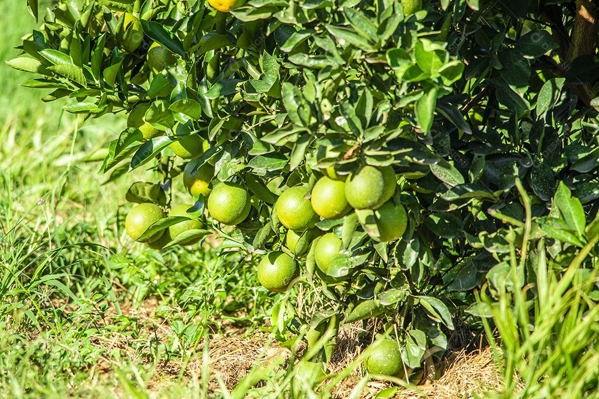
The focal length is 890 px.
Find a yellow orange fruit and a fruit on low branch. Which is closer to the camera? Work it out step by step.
Yellow orange fruit: at (198, 179), depth ≈ 152.8 cm
Fruit on low branch: at (370, 187), depth ≈ 120.1 cm
Comparison: 120.1 < 152.8
Closer: fruit on low branch
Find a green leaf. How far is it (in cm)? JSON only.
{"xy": [466, 193], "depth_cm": 127.5}
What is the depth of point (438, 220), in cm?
135.0
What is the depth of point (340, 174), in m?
1.237
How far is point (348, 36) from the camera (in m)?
1.194
